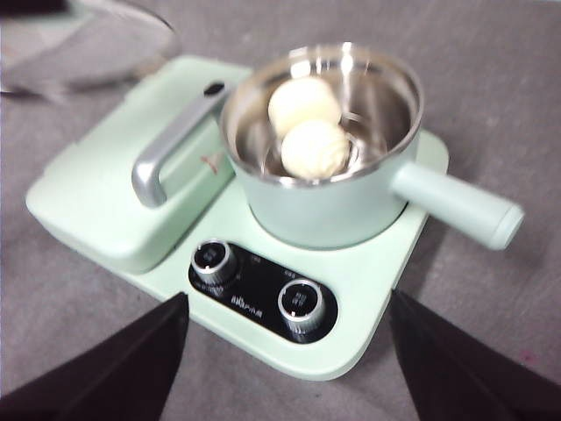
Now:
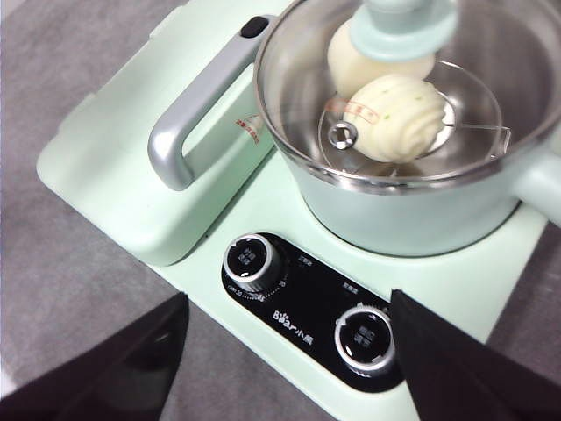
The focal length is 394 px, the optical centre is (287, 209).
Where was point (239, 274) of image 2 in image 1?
[204, 267]
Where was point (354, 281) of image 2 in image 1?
[292, 270]
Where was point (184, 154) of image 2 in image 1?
[160, 180]
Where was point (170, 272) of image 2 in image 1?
[144, 278]
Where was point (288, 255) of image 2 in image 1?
[242, 256]
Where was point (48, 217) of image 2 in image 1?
[22, 254]
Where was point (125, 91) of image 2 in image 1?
[105, 140]
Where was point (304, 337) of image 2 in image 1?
[256, 312]
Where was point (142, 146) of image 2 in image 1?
[121, 178]
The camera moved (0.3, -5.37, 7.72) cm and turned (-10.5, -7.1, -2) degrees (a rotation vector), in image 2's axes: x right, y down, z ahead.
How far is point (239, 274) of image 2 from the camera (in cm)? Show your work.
Same point in image 1: (204, 267)
Lens distortion: small
Without the rotation = (204, 267) rotated by (10.5, 7.1, 2) degrees = (254, 192)
Parallax in y = 192 - 274 = -82 px
Pixels from centre = 192 - 209 = -17 px
Depth = (focal length * move down - pixels from centre * move ahead) / parallax = (394 * (-5.37) - (-17) * 7.72) / (-82) = (-2115.78 - (-131.24)) / (-82) = -1984.54 / (-82) = 24.2 cm
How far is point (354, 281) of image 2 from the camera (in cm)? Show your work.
Same point in image 1: (292, 270)
Lens distortion: small
Without the rotation = (292, 270) rotated by (10.5, 7.1, 2) degrees = (340, 198)
Parallax in y = 198 - 281 = -83 px
Pixels from centre = 198 - 209 = -11 px
Depth = (focal length * move down - pixels from centre * move ahead) / parallax = (394 * (-5.37) - (-11) * 7.72) / (-83) = (-2115.78 - (-84.92)) / (-83) = -2030.86 / (-83) = 24.5 cm
